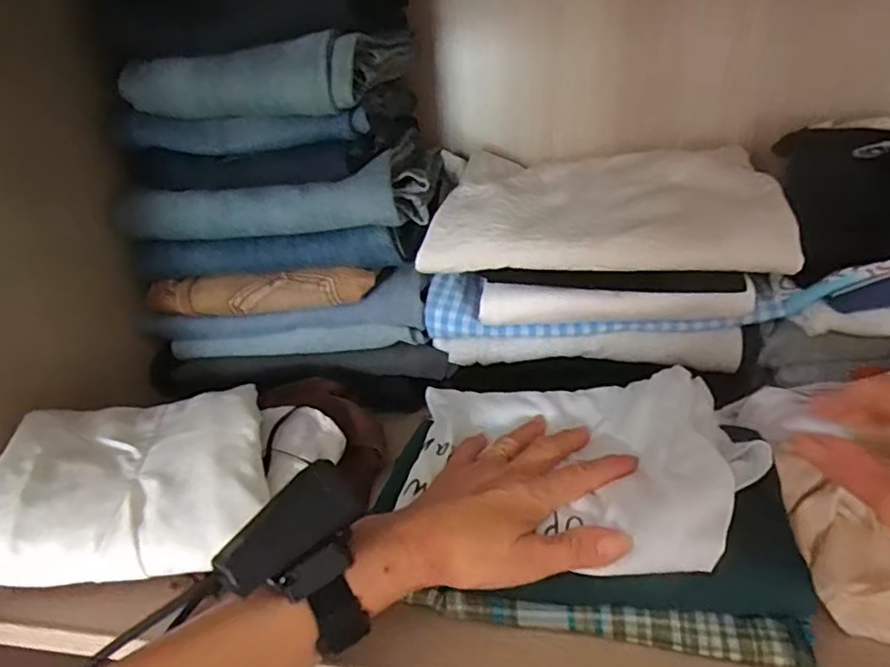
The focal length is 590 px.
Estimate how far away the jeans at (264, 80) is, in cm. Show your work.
Edge pixels: (125, 100), (410, 54)
Real span ≈ 26.8 cm
Apparent span = √((410 − 125)² + (100 − 54)²) = 289 px
Distance from the camera = focal length × real span / apparent span = 590 × 26.8 / 289 = 54.7 cm
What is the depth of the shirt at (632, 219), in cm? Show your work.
Edge pixels: (431, 221), (798, 224)
Real span ≈ 34.5 cm
Apparent span = √((798 − 431)² + (224 − 221)²) = 367 px
Distance from the camera = focal length × real span / apparent span = 590 × 34.5 / 367 = 55.5 cm
